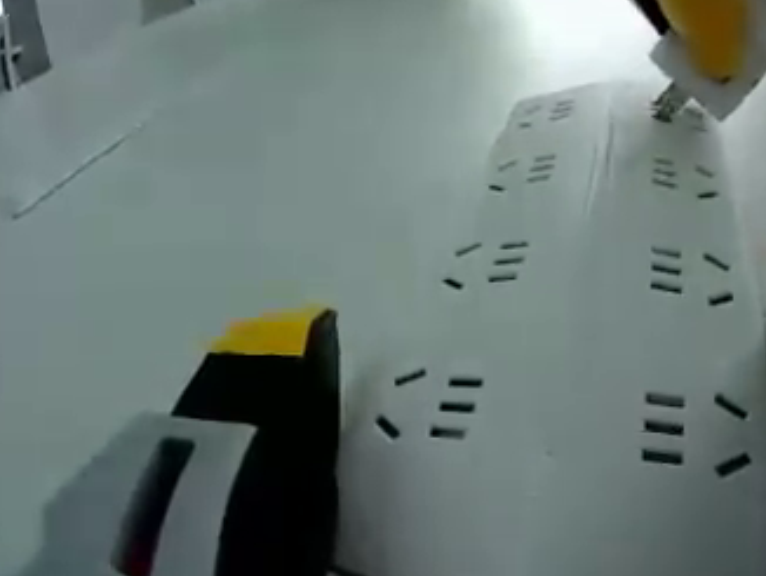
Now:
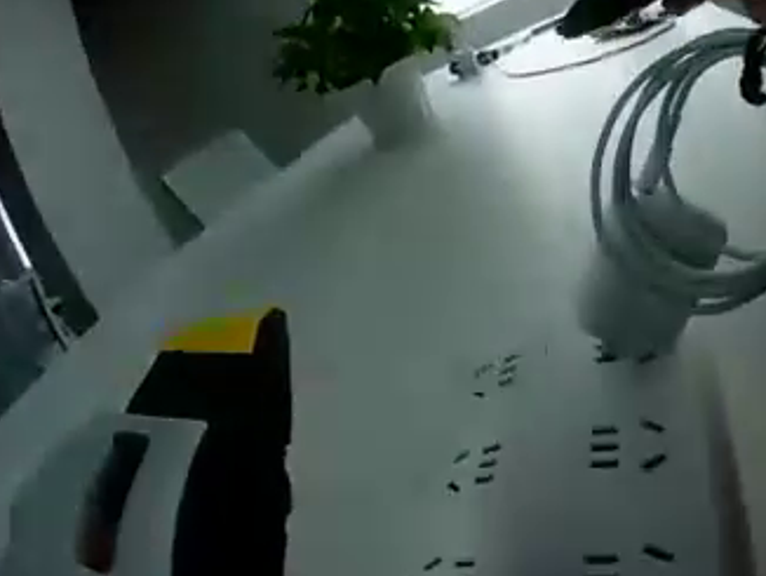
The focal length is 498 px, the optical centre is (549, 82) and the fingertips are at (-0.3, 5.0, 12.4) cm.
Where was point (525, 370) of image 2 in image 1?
[559, 170]
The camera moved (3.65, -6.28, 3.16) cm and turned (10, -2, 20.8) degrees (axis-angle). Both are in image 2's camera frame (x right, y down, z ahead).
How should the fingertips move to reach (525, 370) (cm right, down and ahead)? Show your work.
Same point in image 1: (559, 170)
Lens distortion: too large to triangulate
Estimated depth ~ 16.8 cm
Right of the camera ~ -0.9 cm
Down from the camera ~ 11.1 cm
From the fingertips = (right, down, depth) - fingertips = (-0.9, 11.1, 16.8) - (-0.3, 5.0, 12.4) = (-0.6, 6.1, 4.4) cm
Is that point where the fingertips would close? no
